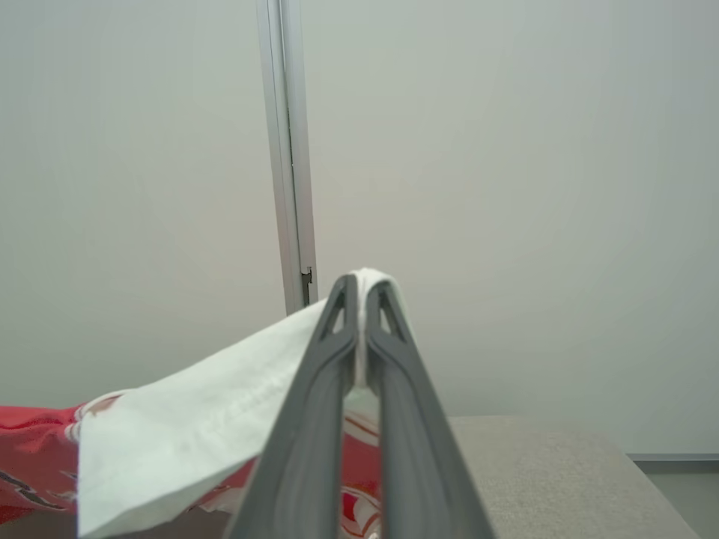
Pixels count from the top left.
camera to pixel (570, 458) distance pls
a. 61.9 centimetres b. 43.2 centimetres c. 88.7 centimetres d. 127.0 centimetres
b. 43.2 centimetres
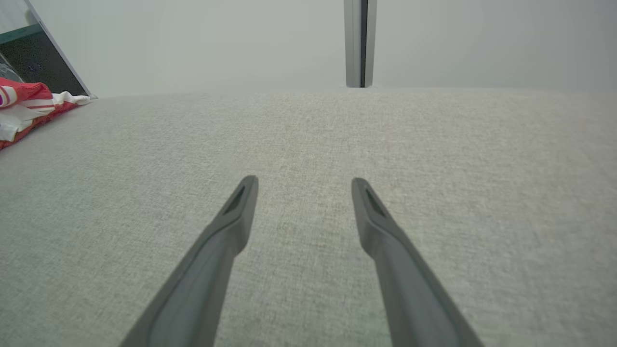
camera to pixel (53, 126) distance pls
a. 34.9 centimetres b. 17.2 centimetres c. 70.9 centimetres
a. 34.9 centimetres
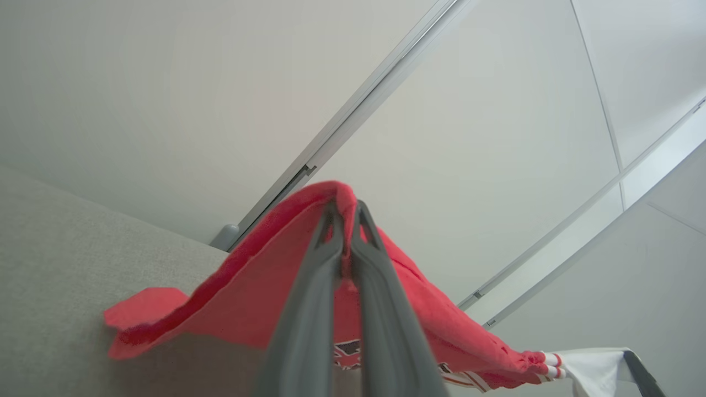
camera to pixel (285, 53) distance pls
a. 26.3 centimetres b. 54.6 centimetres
b. 54.6 centimetres
